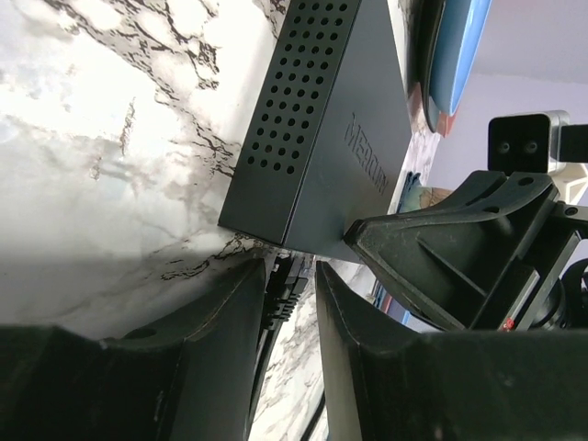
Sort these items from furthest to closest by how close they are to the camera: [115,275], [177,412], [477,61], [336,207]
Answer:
1. [477,61]
2. [336,207]
3. [115,275]
4. [177,412]

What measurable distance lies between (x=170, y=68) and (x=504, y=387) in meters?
0.089

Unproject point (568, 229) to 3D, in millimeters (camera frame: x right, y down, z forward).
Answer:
(146, 2, 192)

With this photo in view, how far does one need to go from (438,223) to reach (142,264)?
13.9cm

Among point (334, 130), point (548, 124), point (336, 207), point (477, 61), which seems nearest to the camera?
point (334, 130)

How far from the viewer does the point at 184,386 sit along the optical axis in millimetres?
63

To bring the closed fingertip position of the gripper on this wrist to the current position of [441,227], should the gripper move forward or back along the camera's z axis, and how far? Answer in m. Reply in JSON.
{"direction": "forward", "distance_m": 0.031}

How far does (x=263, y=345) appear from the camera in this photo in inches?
6.14

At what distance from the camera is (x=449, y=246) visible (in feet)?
0.603

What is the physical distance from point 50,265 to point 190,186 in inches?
1.62

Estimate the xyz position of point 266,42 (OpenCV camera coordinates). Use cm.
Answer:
(-1.0, -5.9, 11.6)

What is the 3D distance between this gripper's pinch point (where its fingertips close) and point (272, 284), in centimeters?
0.7

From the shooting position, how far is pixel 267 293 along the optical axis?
0.496 ft

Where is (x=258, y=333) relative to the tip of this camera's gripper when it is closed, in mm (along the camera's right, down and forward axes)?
(-9, 27, 1)

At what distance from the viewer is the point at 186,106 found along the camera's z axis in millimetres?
93

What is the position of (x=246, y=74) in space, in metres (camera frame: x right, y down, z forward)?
(-0.016, -0.047, 0.112)

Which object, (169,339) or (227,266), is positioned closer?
(169,339)

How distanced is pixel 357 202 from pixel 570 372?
0.145 metres

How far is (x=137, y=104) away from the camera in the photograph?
80 mm

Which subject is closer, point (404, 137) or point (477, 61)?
point (404, 137)

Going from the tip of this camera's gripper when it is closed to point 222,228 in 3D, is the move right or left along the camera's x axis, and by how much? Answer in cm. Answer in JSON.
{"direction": "left", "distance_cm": 1.9}

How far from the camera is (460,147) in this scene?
744 mm

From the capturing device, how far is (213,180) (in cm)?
11.1

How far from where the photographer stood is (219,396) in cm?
9.1

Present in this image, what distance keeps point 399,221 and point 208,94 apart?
0.107m

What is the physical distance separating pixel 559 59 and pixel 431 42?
0.515 meters
